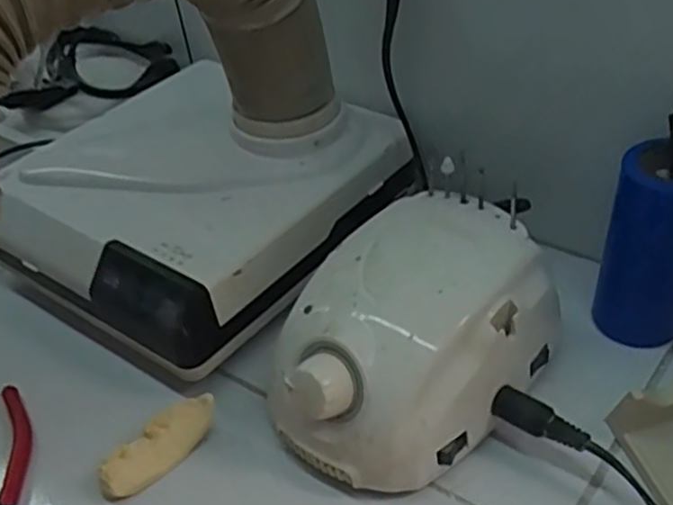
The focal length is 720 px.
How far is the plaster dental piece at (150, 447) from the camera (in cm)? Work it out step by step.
Edges: (102, 493), (213, 398)
Real size: about 7.4 cm
Size in pixels = sqrt((213 - 102)^2 + (493 - 398)^2) = 146 px
Distance from the camera = focal length * real size / size in pixels = 720 * 7.4 / 146 = 36.5 cm
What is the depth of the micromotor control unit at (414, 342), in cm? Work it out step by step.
Edges: (521, 222), (302, 460)
Real size: about 15.9 cm
Size in pixels = sqrt((521 - 302)^2 + (460 - 222)^2) = 323 px
Distance from the camera = focal length * real size / size in pixels = 720 * 15.9 / 323 = 35.4 cm
